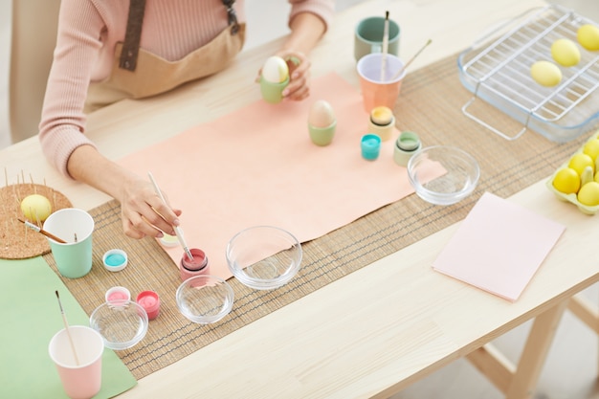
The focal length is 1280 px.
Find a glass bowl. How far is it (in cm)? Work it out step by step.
Position in the image: (263, 256)
Opposite edges: (226, 255), (300, 257)
Size in the image = √((300 − 226)² + (257 − 255)²) = 74 px
Actual size ≈ 10.1 cm
Distance from the camera = focal length × actual size ÷ size in the image = 1280 × 10.1 ÷ 74 = 174.7 cm
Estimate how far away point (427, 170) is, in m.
1.86
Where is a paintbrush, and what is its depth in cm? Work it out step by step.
Position in the image: (174, 227)
Opposite edges: (148, 172), (191, 258)
Size in the image = √((191 − 148)² + (258 − 172)²) = 96 px
Actual size ≈ 12.8 cm
Distance from the camera = focal length × actual size ÷ size in the image = 1280 × 12.8 ÷ 96 = 170.7 cm
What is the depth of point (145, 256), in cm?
173.8
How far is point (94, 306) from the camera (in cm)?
167.3
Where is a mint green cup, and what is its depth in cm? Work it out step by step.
Position in the image: (73, 247)
Opposite edges: (67, 208), (76, 277)
Size in the image = √((76 − 67)² + (277 − 208)²) = 70 px
Actual size ≈ 9.4 cm
Distance from the camera = focal length × actual size ÷ size in the image = 1280 × 9.4 ÷ 70 = 171.9 cm
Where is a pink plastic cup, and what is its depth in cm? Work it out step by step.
Position in the image: (377, 84)
Opposite edges: (378, 105), (381, 55)
Size in the image = √((381 − 378)² + (105 − 55)²) = 50 px
Actual size ≈ 7.7 cm
Distance from the camera = focal length × actual size ÷ size in the image = 1280 × 7.7 ÷ 50 = 197.1 cm
